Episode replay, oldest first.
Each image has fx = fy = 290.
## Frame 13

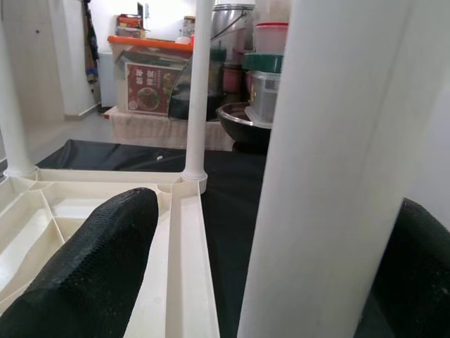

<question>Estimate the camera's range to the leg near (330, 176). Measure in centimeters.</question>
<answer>6.0</answer>
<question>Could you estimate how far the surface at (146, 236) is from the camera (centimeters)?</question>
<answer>8.6</answer>
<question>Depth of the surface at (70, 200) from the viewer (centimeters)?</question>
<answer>49.2</answer>
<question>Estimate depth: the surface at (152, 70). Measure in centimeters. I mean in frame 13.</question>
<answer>105.7</answer>
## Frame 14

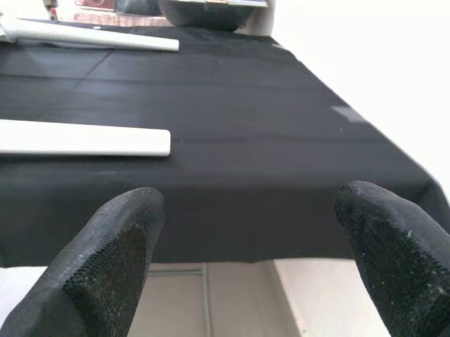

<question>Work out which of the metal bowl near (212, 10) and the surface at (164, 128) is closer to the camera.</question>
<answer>surface at (164, 128)</answer>
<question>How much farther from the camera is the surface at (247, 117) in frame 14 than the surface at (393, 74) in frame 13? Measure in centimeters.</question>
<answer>38.5</answer>
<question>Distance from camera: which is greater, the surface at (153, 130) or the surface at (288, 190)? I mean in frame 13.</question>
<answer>surface at (153, 130)</answer>
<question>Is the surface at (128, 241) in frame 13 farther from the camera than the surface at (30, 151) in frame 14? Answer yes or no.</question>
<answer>No.</answer>
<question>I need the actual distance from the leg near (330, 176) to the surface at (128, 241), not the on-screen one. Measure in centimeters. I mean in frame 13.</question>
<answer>5.3</answer>
